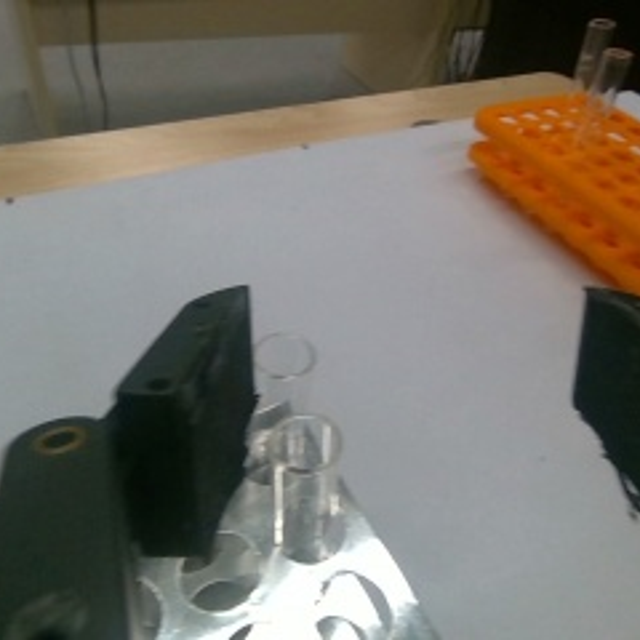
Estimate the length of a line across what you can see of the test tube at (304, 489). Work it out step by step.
Physical size ≈ 1.6 cm
Edge pixels: (277, 490), (338, 488)
Size in the image = √((338 − 277)² + (490 − 488)²) = 61 px
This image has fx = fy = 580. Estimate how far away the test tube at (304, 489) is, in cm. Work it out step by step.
Depth = focal length × physical size ÷ size in the image = 580 × 1.6 ÷ 61 = 15.2 cm
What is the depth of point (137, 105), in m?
1.789
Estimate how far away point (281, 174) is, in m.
0.399
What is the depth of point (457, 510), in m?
0.234
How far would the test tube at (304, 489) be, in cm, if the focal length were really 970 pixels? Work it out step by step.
Depth = focal length × physical size ÷ size in the image = 970 × 1.6 ÷ 61 = 25.4 cm
